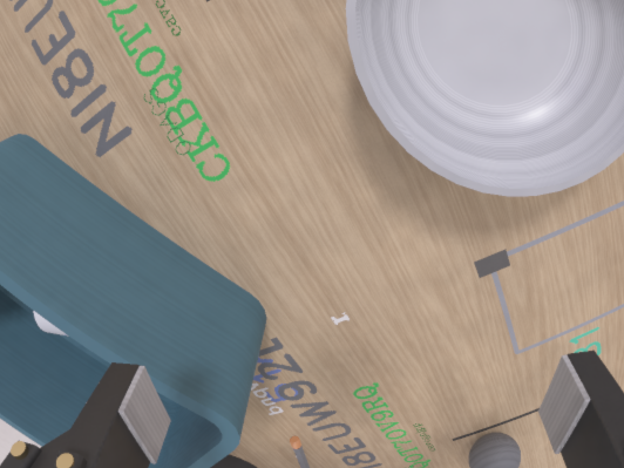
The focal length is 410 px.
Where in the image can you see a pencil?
[303, 461]

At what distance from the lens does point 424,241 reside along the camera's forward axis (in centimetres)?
19.2

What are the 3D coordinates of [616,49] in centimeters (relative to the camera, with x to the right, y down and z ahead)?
(12.1, -7.7, 12.3)

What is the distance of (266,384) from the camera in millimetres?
248

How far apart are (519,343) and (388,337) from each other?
81 millimetres

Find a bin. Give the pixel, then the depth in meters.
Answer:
(86, 296), 0.144 meters

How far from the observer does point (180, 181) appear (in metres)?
0.186

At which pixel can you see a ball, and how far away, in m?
(494, 458), 0.233 m

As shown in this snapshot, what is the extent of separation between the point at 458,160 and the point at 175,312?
131 mm

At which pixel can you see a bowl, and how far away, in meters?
(509, 52), 0.143 meters

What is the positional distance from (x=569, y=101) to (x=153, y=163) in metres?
0.187

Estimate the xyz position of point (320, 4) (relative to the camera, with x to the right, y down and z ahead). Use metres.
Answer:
(0.002, -0.091, 0.146)

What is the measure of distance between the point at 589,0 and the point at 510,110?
61 mm

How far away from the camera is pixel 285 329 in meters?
0.224

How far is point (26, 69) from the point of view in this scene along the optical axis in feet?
0.532

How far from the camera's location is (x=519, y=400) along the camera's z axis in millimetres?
245

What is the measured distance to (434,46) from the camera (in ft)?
0.479

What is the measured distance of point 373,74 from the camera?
0.432ft
